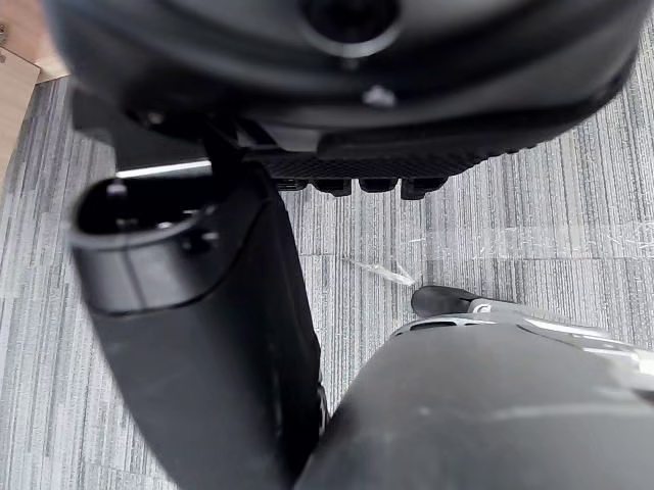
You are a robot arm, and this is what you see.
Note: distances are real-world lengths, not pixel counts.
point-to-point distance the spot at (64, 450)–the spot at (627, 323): 124.6cm
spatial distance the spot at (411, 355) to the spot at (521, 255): 57.6cm
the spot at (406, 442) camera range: 5.2cm
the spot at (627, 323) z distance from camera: 51.0cm
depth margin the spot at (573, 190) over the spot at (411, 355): 46.5cm
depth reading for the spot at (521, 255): 55.8cm
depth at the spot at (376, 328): 60.8cm
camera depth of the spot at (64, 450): 75.3cm
